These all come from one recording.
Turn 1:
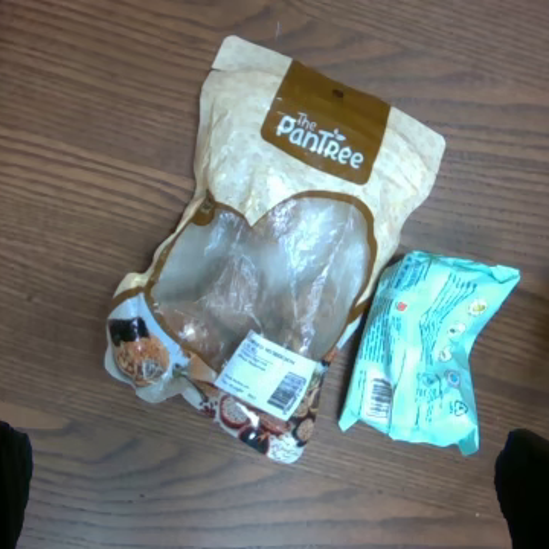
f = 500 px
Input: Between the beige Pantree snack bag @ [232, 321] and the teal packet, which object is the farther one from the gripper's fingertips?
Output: teal packet
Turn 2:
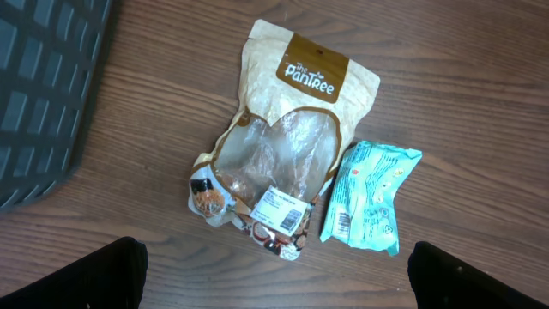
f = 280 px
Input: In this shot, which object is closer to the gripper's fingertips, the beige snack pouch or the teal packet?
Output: beige snack pouch
